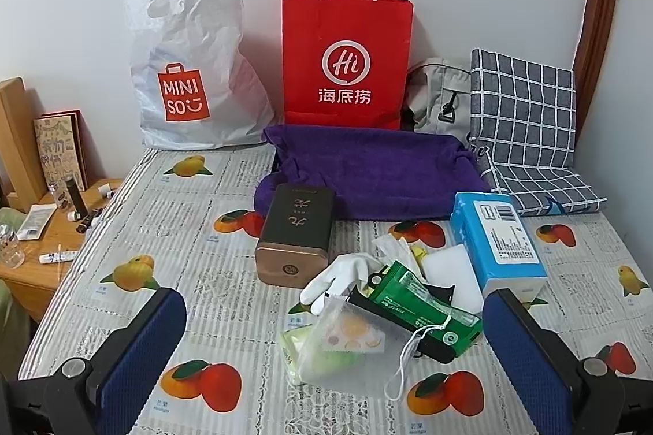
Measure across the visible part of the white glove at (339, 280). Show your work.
True size ≈ 8.6 cm
Edges: (311, 306), (369, 254)
Size in pixels = √((369 - 311)² + (306 - 254)²) = 78 px
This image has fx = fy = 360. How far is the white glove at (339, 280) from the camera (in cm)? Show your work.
Depth = focal length · true size / size in pixels = 360 · 8.6 / 78 = 39.7 cm
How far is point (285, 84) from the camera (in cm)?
63.1
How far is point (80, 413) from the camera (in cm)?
4.7
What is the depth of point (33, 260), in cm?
56.2
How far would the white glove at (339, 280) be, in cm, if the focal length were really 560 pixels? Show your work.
Depth = focal length · true size / size in pixels = 560 · 8.6 / 78 = 61.7 cm
